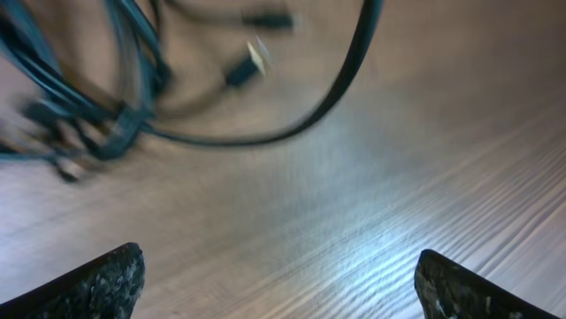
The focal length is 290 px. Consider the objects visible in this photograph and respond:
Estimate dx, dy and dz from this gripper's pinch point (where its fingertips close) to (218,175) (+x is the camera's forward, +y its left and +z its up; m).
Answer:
(0.125, 0.049, 0.022)

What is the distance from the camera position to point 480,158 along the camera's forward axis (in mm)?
353

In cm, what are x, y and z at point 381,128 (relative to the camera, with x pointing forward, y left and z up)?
(28.9, -9.9, 3.1)

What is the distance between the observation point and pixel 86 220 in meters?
0.18

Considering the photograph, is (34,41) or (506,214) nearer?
(34,41)

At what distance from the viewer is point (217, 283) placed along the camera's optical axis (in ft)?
0.71

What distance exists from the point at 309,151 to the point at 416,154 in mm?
130

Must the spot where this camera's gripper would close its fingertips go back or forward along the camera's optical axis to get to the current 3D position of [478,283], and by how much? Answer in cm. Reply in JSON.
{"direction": "back", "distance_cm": 2.6}

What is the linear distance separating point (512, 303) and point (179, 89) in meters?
0.21

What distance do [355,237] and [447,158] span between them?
0.499 ft

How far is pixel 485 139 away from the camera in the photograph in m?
0.36

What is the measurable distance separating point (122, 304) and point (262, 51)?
20.7 cm

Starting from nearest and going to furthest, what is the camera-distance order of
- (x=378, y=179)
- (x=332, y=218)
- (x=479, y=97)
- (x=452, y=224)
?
1. (x=332, y=218)
2. (x=378, y=179)
3. (x=452, y=224)
4. (x=479, y=97)

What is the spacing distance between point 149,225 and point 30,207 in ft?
0.22

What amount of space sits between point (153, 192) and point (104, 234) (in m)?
0.04

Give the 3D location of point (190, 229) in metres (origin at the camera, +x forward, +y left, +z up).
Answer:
(0.210, 0.068, -0.050)

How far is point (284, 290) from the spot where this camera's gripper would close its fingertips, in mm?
160

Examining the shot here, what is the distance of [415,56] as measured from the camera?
31.5cm

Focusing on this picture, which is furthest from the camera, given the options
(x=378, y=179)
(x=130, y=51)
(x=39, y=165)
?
(x=378, y=179)

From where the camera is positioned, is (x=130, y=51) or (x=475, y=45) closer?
(x=130, y=51)

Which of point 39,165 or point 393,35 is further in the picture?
point 393,35

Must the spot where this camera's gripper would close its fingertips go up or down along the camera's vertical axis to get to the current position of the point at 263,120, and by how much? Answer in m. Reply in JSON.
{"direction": "up", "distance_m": 0.067}

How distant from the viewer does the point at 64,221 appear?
0.18 metres

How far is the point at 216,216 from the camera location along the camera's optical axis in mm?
218

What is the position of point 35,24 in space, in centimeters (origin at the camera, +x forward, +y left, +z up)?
(17.8, 15.6, 8.5)

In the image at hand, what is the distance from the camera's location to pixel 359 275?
0.27m

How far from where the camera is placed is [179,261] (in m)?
0.20
